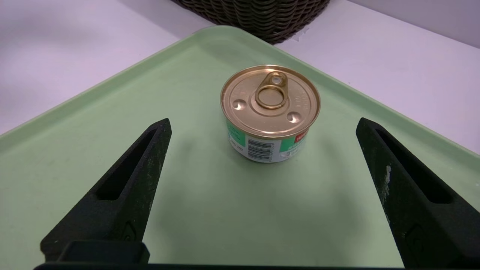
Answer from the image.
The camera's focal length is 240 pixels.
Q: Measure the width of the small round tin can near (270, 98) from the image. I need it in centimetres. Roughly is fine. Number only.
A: 6
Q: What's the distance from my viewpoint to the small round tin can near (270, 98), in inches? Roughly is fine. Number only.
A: 7
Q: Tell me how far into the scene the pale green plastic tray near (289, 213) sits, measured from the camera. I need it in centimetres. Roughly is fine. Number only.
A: 15
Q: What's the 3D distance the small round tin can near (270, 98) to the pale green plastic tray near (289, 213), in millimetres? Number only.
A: 77
